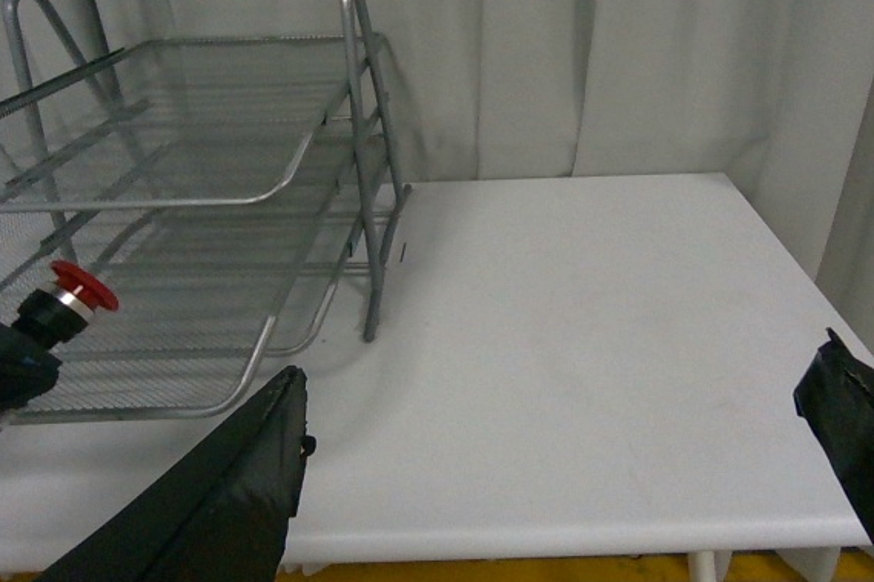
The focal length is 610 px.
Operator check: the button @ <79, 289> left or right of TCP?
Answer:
I'm going with left.
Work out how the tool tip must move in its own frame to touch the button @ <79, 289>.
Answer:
Move the gripper 206 mm left, 103 mm down and 166 mm forward.
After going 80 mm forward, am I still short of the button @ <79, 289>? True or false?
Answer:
true
